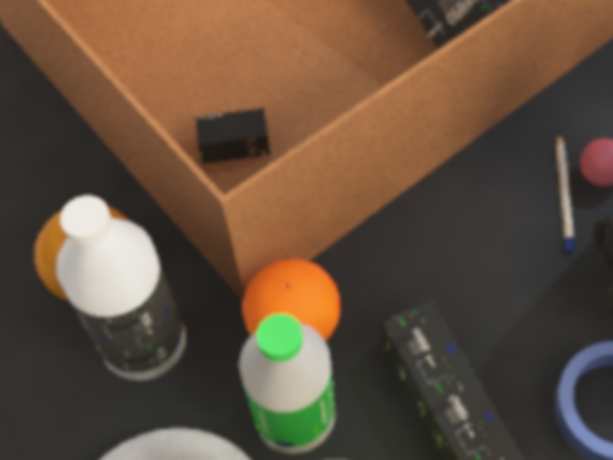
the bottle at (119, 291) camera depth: 74 centimetres
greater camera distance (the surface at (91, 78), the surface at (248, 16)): the surface at (248, 16)
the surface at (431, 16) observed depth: 96 centimetres
